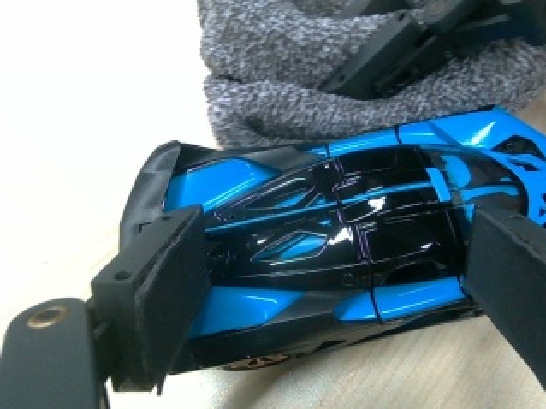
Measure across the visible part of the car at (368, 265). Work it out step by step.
Actual span: about 6.3 cm
Opposite edges: (355, 136), (376, 336)
Apparent span = sqrt((376 - 355)^2 + (336 - 136)^2) = 201 px
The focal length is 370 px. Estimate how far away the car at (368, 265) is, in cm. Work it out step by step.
Depth = focal length * actual span / apparent span = 370 * 6.3 / 201 = 11.6 cm
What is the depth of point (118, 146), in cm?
16.0
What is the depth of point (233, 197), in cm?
10.9
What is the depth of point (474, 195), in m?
0.104
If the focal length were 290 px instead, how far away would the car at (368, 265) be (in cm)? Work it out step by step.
Depth = focal length * actual span / apparent span = 290 * 6.3 / 201 = 9.1 cm
